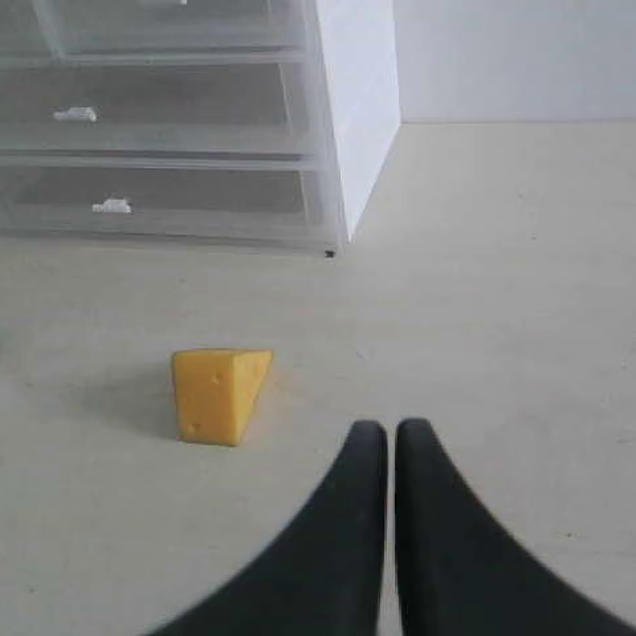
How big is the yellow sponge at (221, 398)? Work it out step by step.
Real span ~ 5.0 cm
Endpoints: (221, 349), (221, 444)
Span in the image = 444 - 349 = 95 px
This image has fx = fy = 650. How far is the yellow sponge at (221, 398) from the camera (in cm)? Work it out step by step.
Distance = focal length * real span / span in the image = 650 * 5.0 / 95 = 34.2 cm
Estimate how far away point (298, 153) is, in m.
0.44
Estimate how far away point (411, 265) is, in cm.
45.9
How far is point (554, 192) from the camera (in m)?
0.53
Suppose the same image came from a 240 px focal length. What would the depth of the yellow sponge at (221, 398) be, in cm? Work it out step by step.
Distance = focal length * real span / span in the image = 240 * 5.0 / 95 = 12.6 cm
